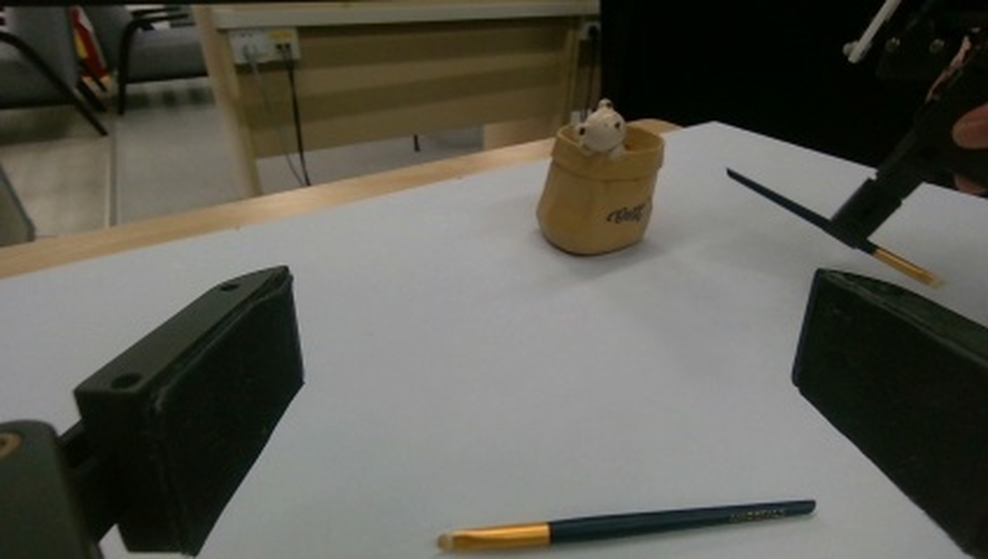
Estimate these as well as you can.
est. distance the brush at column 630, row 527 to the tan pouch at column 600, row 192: 0.21 meters
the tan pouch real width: 0.08 meters
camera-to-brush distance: 0.19 meters
